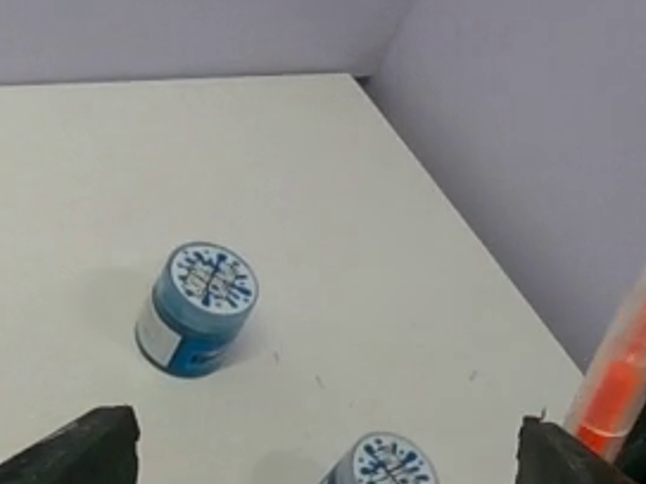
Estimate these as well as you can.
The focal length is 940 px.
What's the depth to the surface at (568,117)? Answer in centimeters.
85.7
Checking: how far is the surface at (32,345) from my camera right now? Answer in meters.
0.600
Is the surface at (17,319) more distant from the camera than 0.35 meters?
yes
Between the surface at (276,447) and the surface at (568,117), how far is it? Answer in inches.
16.8
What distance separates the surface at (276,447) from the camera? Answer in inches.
24.7
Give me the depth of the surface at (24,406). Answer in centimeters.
56.7
